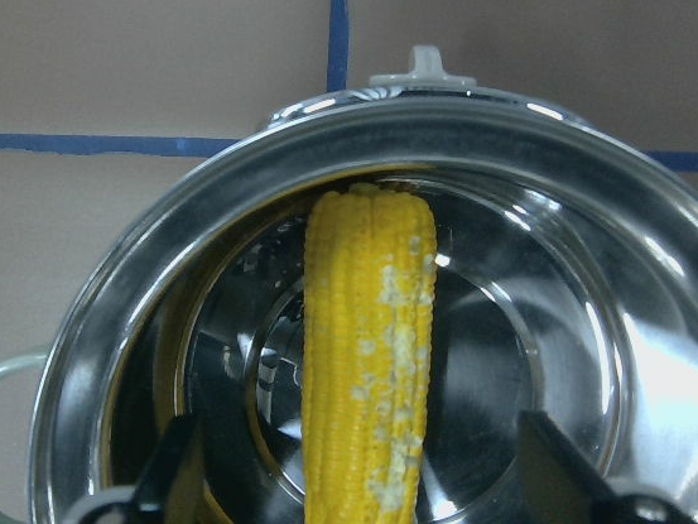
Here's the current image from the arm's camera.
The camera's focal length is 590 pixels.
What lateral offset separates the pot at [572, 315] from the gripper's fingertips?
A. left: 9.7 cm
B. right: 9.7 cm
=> B
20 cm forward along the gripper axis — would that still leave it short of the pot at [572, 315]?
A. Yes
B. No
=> B
